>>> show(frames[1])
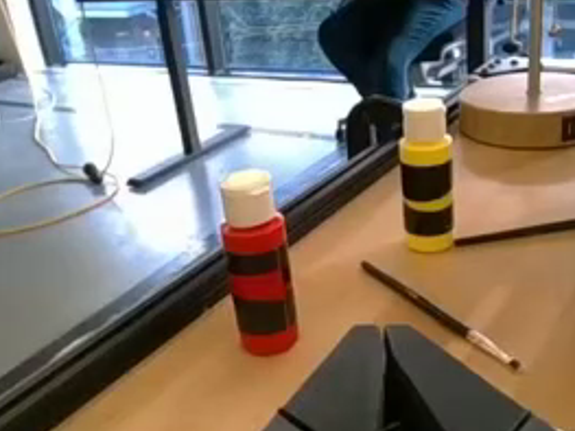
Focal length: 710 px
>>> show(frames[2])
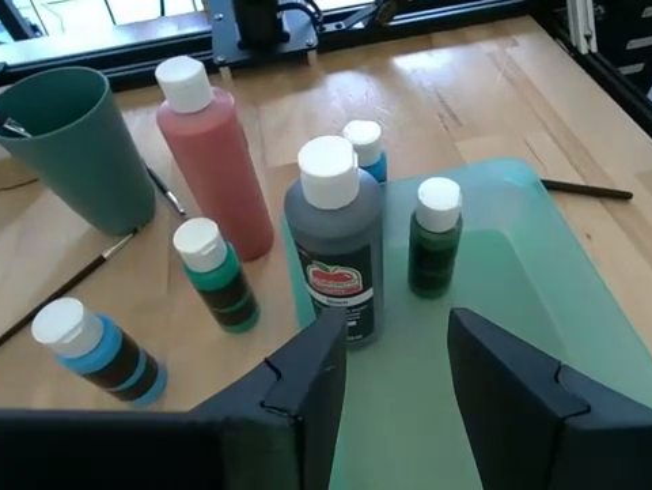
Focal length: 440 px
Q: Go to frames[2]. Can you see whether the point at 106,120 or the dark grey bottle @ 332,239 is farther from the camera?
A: the point at 106,120
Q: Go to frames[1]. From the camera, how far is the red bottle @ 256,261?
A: 14.4 inches
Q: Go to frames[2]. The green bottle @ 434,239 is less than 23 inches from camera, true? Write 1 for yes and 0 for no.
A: 1
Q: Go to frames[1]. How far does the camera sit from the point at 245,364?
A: 15.2 inches
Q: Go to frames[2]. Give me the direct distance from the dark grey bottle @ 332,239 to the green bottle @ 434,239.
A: 3.6 inches
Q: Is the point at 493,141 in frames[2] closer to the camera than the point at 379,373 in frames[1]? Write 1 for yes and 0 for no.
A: 0
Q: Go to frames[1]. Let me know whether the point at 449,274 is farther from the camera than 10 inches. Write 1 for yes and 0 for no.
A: 1
